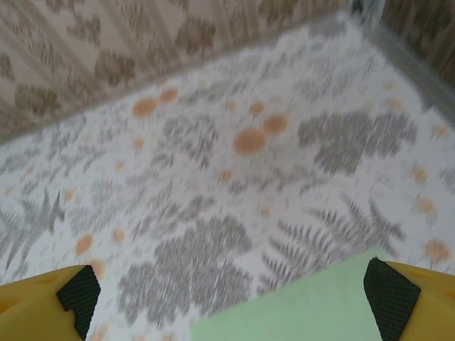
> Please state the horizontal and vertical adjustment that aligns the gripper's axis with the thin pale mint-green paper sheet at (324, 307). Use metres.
right by 0.085 metres, down by 0.146 metres
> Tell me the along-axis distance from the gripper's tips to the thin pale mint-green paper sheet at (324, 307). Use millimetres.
103 millimetres
